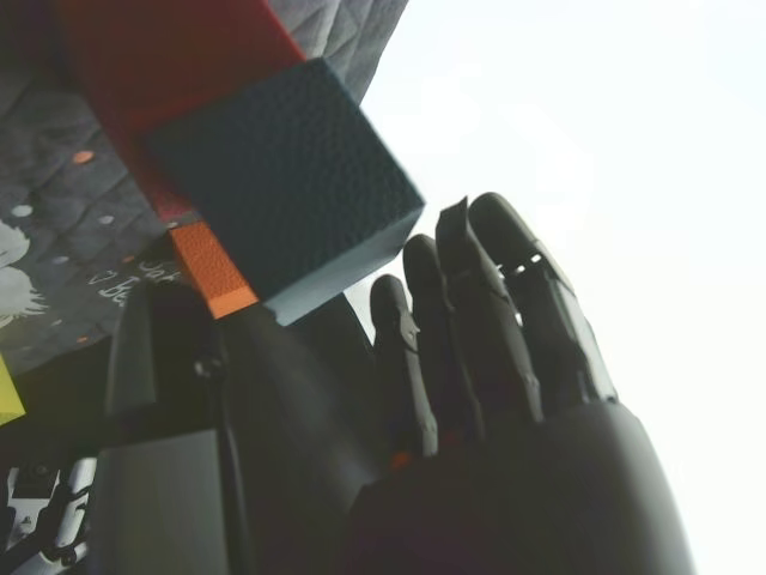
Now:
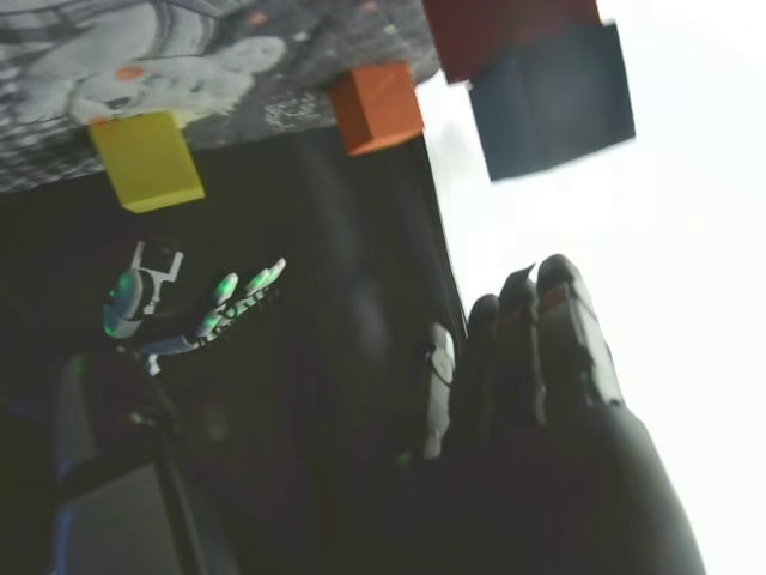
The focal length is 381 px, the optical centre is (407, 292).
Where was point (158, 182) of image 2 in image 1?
out of view
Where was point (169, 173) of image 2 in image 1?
out of view
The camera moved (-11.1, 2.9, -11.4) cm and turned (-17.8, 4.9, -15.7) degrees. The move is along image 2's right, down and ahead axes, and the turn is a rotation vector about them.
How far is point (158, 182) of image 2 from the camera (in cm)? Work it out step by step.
Match in image 1: out of view, so can't triangulate
Estimated depth ≈ 29.0 cm
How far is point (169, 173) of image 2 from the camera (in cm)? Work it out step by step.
Match in image 1: out of view, so can't triangulate
Estimated depth ≈ 29.2 cm
